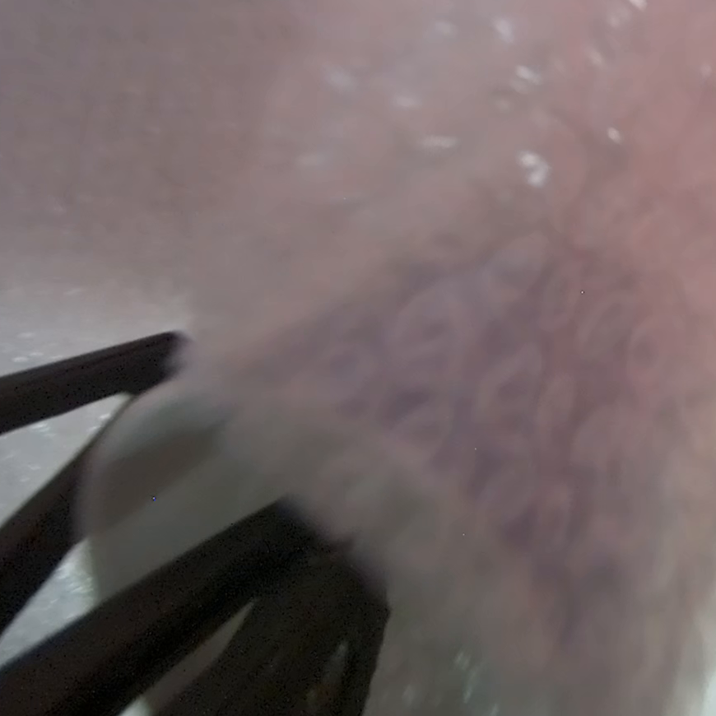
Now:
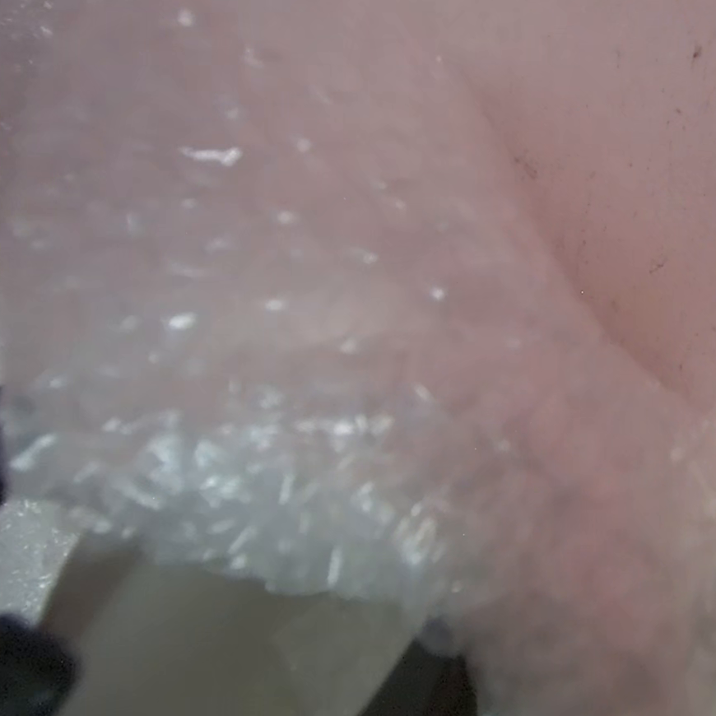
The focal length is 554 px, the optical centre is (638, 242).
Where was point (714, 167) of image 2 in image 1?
[691, 32]
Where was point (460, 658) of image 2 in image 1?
on the gripper
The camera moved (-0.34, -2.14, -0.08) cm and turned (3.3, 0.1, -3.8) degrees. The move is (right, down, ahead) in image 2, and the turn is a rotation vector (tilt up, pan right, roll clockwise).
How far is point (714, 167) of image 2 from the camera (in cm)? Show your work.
In image 1: (691, 32)
Lens distortion: small, but non-square pixels can throw off triangulation
Estimated depth ≈ 13.8 cm
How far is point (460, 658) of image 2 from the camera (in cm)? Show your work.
In image 1: it moves with the camera, so can't triangulate
Estimated depth ≈ 6.9 cm
